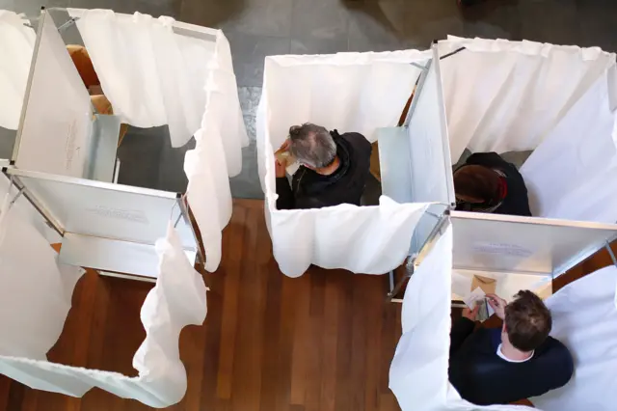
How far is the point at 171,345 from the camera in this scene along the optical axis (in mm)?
1784

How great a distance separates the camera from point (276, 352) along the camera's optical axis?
2.39 metres

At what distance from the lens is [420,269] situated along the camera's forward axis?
71.7 inches

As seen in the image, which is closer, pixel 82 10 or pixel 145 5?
pixel 82 10

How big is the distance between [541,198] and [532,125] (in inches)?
13.1

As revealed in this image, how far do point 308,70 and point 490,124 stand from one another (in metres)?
0.90

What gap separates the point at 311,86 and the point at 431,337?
102 centimetres

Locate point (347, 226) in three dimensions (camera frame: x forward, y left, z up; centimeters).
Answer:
(182, -13, -7)

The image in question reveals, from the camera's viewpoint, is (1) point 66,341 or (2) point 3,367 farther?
(1) point 66,341

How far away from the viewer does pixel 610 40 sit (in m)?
3.07

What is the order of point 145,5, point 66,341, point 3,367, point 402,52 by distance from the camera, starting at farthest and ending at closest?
1. point 145,5
2. point 66,341
3. point 402,52
4. point 3,367

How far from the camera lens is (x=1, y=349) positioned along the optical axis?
1691mm

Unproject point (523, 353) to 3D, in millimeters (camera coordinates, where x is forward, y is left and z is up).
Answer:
(1709, -690, -476)

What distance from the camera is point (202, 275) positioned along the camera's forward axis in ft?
8.18

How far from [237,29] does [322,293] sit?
1566mm

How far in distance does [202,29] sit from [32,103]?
64 cm

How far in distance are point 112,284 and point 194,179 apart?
1.05 metres

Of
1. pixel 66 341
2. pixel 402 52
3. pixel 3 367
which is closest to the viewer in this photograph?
pixel 3 367

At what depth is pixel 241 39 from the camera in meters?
2.98

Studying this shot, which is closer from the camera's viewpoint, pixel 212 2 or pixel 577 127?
pixel 577 127

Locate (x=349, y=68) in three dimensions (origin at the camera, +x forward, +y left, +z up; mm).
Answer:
(1975, -152, 507)

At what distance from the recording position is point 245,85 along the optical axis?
289 centimetres

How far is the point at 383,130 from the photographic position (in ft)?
7.65
